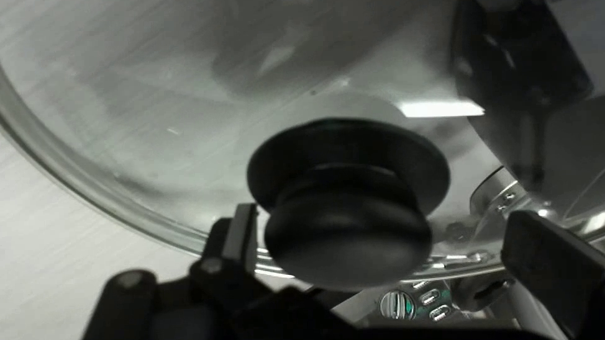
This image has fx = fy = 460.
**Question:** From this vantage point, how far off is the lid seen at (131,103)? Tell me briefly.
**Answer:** About 7.5 inches.

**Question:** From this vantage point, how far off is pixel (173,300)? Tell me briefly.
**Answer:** About 4.3 inches.

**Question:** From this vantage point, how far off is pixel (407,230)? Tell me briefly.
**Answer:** About 5.7 inches.

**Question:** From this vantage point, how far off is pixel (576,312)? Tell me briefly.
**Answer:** About 4.9 inches.

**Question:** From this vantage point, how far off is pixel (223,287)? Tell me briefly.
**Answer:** About 4.2 inches.

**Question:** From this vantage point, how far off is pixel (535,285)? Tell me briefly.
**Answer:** About 5.6 inches.

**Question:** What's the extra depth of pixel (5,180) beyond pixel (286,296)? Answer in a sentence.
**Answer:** Pixel (5,180) is farther by 4.1 inches.

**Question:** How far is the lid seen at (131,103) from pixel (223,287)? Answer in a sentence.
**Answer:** I'd say 4.5 inches.

